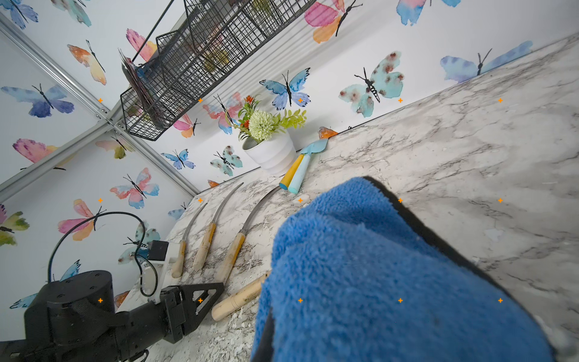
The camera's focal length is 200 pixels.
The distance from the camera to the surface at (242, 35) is 45cm.
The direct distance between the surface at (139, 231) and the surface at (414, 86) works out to 95cm.
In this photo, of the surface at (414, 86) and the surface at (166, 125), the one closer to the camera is the surface at (414, 86).
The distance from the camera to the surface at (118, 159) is 73cm.
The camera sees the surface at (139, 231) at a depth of 74cm.
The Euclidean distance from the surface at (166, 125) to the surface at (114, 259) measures 48cm.
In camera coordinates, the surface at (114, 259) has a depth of 66cm.
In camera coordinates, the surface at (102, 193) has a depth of 68cm.
